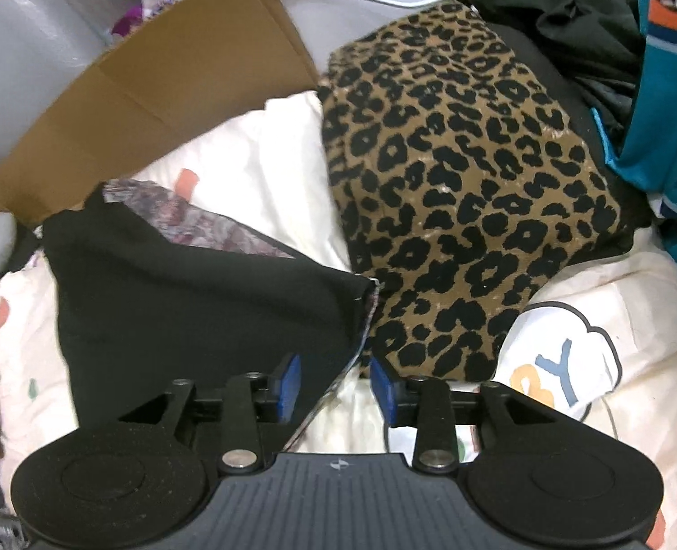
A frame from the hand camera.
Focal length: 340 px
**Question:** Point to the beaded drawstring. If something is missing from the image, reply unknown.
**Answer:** unknown

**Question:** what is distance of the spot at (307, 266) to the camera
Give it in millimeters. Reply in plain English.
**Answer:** Somewhere near 252 millimetres.

